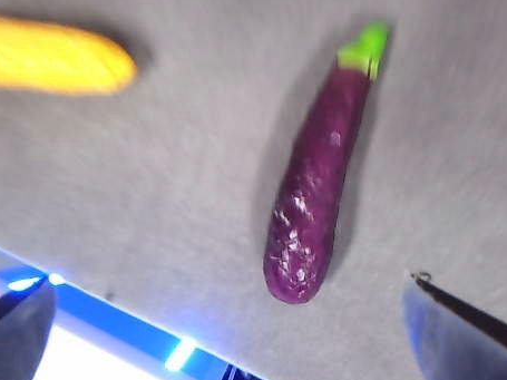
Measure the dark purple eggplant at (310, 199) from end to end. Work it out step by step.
Actual size ≈ 16.3 cm
Edge pixels: (284, 301), (353, 40)
Size in pixels = √((353 − 284)² + (301 − 40)²) = 270 px
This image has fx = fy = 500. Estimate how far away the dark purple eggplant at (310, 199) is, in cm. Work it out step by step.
Distance = focal length × actual size / size in pixels = 500 × 16.3 / 270 = 30.2 cm
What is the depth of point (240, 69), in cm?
32.4
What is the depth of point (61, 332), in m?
0.095
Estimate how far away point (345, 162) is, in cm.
29.2
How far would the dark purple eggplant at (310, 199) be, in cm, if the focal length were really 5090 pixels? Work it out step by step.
Distance = focal length × actual size / size in pixels = 5090 × 16.3 / 270 = 307.3 cm
